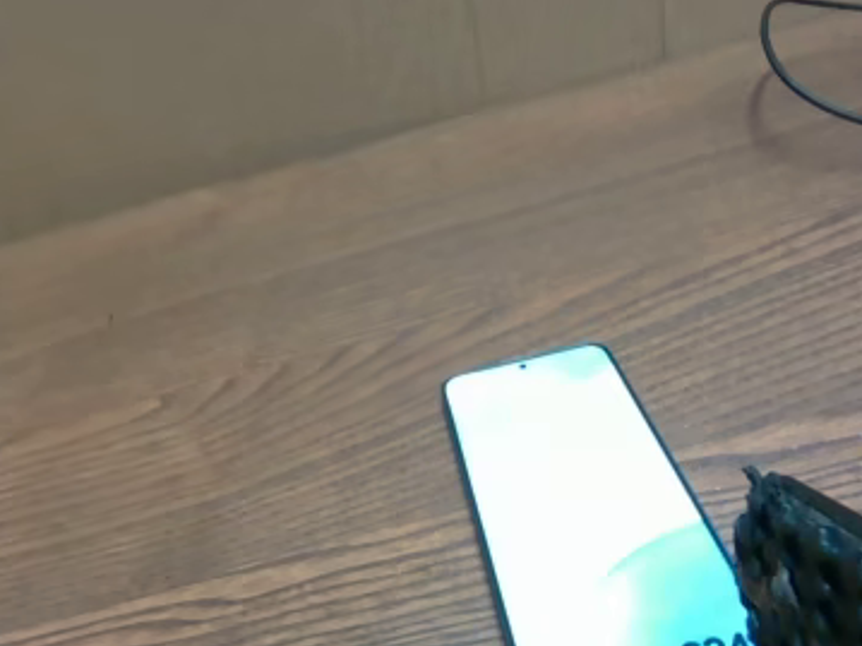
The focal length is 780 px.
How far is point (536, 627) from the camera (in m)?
0.244
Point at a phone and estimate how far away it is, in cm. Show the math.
Pixel: (611, 565)
Endpoints: (486, 554), (696, 500)
Span in the image = √((696 − 486)² + (554 − 500)²) = 217 px
Actual span ≈ 7.4 cm
Depth = focal length × actual span / span in the image = 780 × 7.4 / 217 = 26.6 cm
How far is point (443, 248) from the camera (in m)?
0.462
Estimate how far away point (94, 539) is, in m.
0.333
